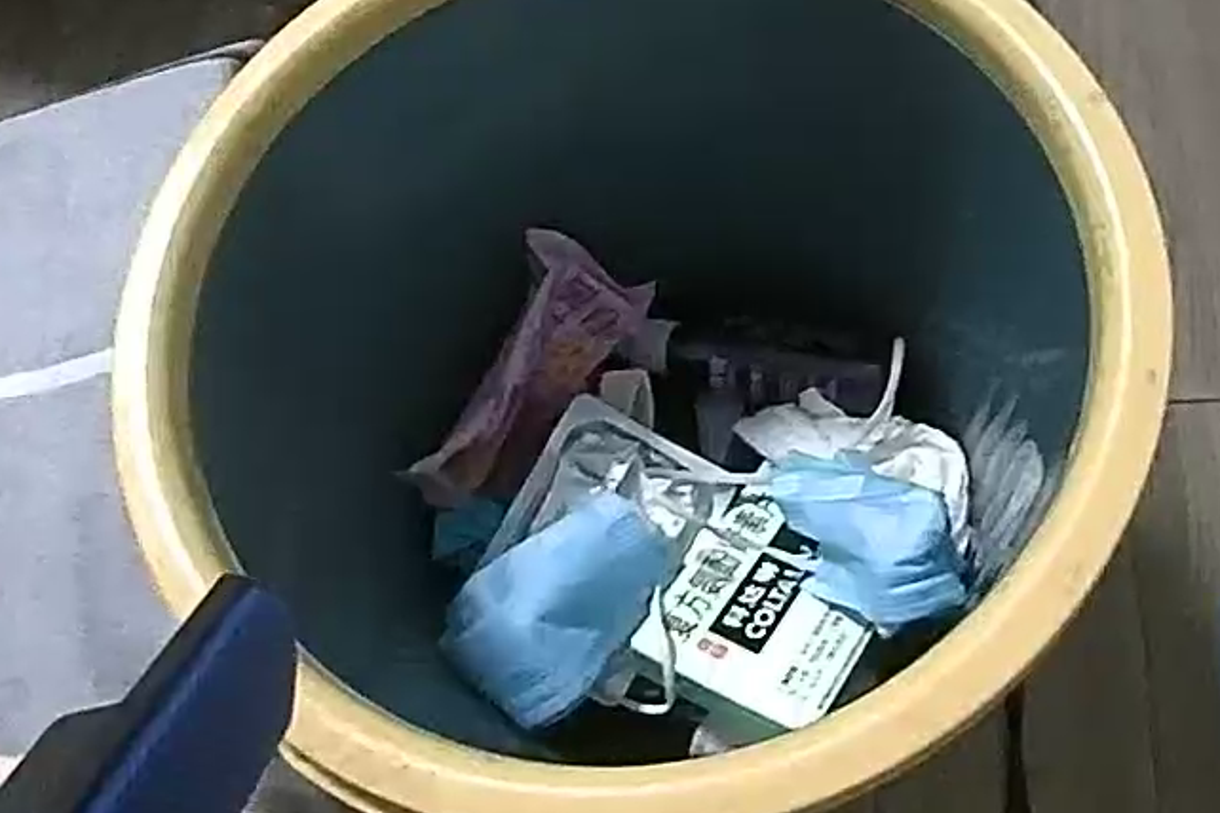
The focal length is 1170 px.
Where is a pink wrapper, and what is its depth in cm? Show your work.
Pixel: (571, 325)
Endpoints: (475, 497), (594, 261)
Apparent size = √((594 − 475)² + (497 − 261)²) = 264 px
Real size ≈ 10.0 cm
Distance = focal length × real size ÷ apparent size = 1170 × 10.0 ÷ 264 = 44.3 cm
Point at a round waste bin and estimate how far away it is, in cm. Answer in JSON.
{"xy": [761, 94], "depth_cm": 38.0}
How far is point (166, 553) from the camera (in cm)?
24.0
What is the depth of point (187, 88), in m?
0.356
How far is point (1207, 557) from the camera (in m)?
0.491
